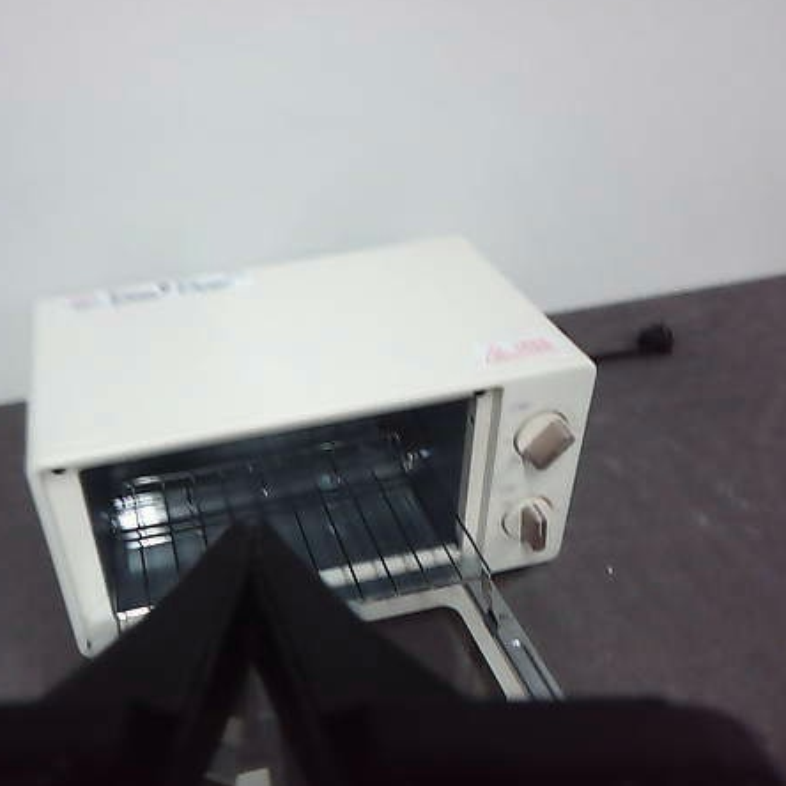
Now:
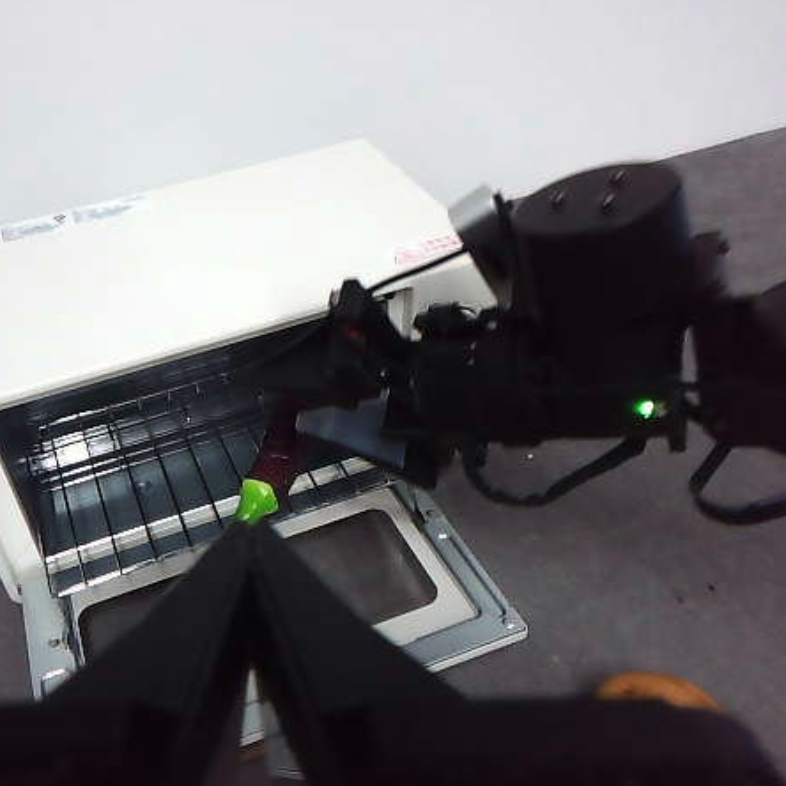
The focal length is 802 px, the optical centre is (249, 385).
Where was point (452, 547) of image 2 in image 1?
[524, 655]
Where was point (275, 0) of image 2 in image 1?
[386, 101]
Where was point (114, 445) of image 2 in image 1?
[192, 509]
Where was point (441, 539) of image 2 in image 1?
[514, 645]
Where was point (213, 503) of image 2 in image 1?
hidden
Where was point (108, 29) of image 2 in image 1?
[228, 118]
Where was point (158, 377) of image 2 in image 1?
[241, 450]
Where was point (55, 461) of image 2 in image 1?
[136, 519]
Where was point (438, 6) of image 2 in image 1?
[545, 115]
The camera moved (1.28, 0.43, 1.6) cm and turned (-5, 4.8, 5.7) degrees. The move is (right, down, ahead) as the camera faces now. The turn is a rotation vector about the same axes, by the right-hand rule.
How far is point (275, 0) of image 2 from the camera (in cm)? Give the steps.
Match in image 1: (386, 101)
Lens distortion: small
With the camera's turn undone = (386, 101) rotated by (5, -4.8, -5.7) degrees = (288, 13)
Parallax in x = 288 - 275 = 13 px
Pixels from centre = 288 - 249 = 39 px
Depth = (focal length · move right - pixels from centre · move ahead) / parallax = (802 · 1.28 - 39 · 1.6) / 13 = (1026.56 - 62.4) / 13 = 964.16 / 13 = 74.2 cm
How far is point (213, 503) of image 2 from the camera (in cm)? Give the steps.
Match in image 1: hidden, so can't triangulate
Estimated depth ≈ 57.6 cm
